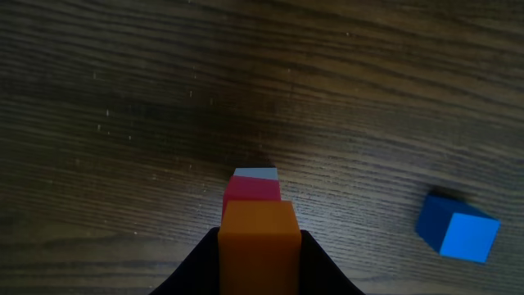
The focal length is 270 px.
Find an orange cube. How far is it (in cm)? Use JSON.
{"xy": [259, 233], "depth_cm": 8.0}
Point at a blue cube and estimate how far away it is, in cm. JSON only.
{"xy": [457, 229], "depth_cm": 14.4}
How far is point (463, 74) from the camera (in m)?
0.15
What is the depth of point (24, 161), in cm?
17.2
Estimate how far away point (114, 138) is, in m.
0.17
